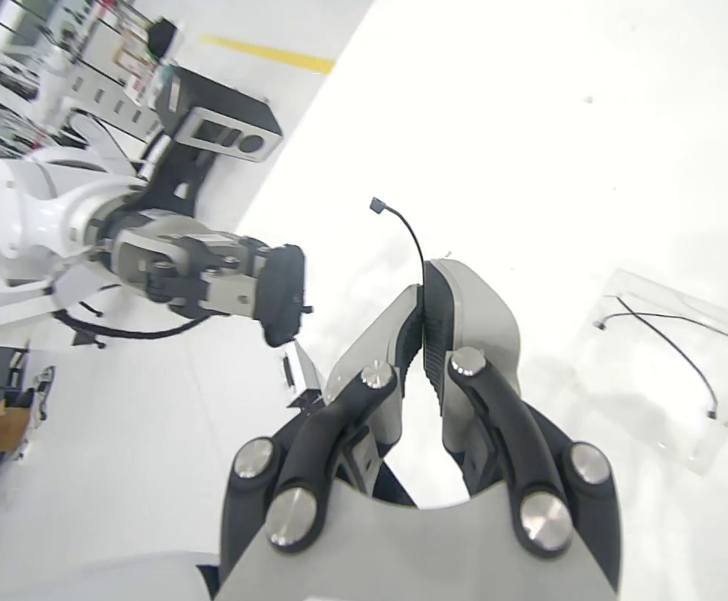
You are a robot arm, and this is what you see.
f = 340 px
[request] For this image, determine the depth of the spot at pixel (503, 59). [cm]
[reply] 36.9
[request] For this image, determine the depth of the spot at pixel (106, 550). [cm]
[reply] 218.7
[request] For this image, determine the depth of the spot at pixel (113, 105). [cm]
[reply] 262.8
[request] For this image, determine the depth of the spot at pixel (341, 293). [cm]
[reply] 45.7
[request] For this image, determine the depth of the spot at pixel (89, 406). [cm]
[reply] 297.3
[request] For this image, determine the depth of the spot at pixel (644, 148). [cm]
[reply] 24.1
